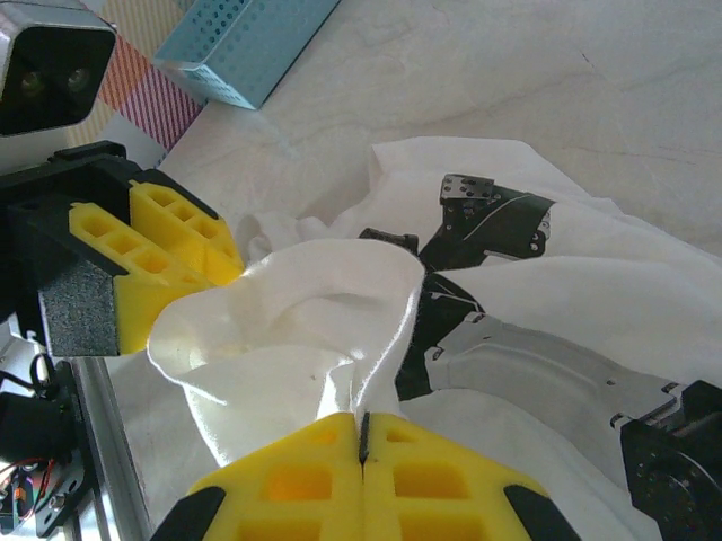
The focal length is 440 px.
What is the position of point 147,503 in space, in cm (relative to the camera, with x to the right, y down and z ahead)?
(-16.0, 17.8, 33.7)

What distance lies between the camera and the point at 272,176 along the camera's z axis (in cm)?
45.0

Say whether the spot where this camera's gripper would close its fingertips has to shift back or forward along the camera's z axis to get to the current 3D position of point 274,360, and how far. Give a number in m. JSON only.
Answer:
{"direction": "forward", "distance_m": 0.060}

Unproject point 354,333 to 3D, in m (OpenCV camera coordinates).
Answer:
(0.000, 0.020, 0.146)

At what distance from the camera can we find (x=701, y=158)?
220mm

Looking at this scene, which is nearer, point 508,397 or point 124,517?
point 508,397

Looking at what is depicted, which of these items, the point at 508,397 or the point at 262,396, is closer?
the point at 262,396

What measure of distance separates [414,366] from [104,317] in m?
0.129

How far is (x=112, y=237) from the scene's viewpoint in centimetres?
16.1

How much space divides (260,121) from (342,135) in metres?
0.158

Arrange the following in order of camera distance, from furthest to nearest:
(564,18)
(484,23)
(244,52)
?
(244,52) → (484,23) → (564,18)

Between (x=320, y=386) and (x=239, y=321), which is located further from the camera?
(x=239, y=321)

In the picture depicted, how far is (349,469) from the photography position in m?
0.068

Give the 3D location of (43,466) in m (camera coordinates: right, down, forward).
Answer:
(-0.302, 0.188, 0.425)

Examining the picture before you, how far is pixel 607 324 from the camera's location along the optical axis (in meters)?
0.173

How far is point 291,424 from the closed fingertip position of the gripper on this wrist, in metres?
0.059

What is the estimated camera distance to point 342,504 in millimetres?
60

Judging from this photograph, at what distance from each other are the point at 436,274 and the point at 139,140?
0.629 metres

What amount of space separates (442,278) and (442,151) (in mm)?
136

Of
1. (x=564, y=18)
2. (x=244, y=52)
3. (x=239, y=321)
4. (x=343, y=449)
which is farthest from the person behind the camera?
(x=244, y=52)

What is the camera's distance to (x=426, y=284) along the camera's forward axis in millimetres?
195

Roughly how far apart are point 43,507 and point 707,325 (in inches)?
20.30

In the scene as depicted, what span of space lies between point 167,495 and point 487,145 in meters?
0.338

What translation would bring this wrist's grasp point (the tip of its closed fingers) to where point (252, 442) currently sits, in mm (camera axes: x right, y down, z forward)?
(-37, 24, 59)

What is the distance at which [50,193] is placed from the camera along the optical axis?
17.0 cm

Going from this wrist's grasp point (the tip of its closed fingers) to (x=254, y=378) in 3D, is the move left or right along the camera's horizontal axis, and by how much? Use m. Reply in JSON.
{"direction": "left", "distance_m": 0.036}

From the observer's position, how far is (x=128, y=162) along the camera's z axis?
0.202 m
